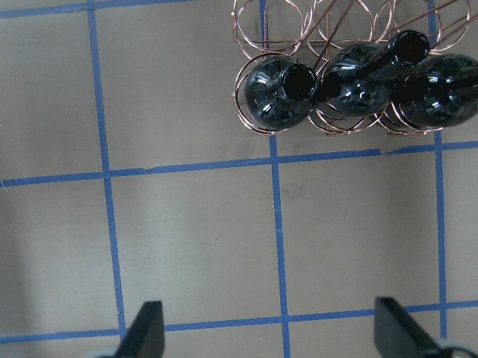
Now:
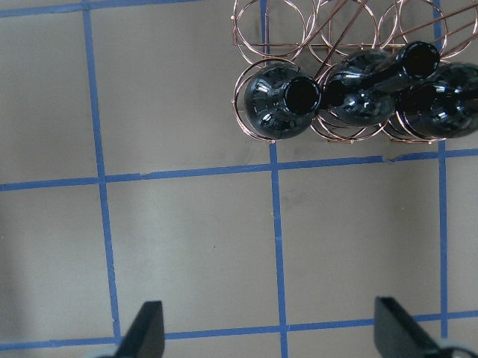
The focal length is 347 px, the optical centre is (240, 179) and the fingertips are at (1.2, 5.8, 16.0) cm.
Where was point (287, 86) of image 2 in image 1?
[284, 74]
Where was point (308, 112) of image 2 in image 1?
[305, 97]
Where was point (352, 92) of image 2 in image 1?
[348, 82]
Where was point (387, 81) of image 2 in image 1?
[381, 70]
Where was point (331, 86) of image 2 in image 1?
[328, 78]
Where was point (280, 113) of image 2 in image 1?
[279, 102]
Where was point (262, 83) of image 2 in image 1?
[261, 75]
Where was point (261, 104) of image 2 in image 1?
[261, 95]
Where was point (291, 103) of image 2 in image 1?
[289, 90]
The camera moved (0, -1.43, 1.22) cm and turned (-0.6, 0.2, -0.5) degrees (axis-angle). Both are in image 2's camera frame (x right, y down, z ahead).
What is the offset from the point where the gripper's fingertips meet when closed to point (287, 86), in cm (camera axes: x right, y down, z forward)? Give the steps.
In image 1: (284, 74)
Lens distortion: small
Corrected for the turn = (284, 74) rotated by (0.6, -0.2, 0.5) degrees = (284, 70)
Parallax in y = 70 - 86 = -16 px
Pixels from centre = 70 - 179 = -109 px
Depth = (focal length * move down - pixels from centre * move ahead) / parallax = (347 * (-1.43) - (-109) * 1.22) / (-16) = (-496.21 - (-132.98)) / (-16) = -363.23 / (-16) = 22.7 cm
Right of the camera = (x - centre x) * depth / focal length = (287 - 240) * 22.7 / 347 = 3.1 cm
Down from the camera = (y - centre y) * depth / focal length = (86 - 179) * 22.7 / 347 = -6.1 cm
From the fingertips = (right, down, depth) - fingertips = (3.1, -6.1, 22.7) - (1.2, 5.8, 16.0) = (1.9, -11.9, 6.7) cm
If I closed now, would that point be between the fingertips? no
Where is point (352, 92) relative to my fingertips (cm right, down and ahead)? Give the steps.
In image 1: (348, 82)
Lens distortion: small, but the shift is too small to rely on once the turn is undone
Depth: about 31.4 cm
Right of the camera = (x - centre x) * depth / focal length = (352 - 240) * 31.4 / 347 = 10.1 cm
Down from the camera = (y - centre y) * depth / focal length = (92 - 179) * 31.4 / 347 = -7.9 cm
From the fingertips = (right, down, depth) - fingertips = (10.1, -7.9, 31.4) - (1.2, 5.8, 16.0) = (8.9, -13.7, 15.4) cm
If I closed now, would that point be between the fingertips? no
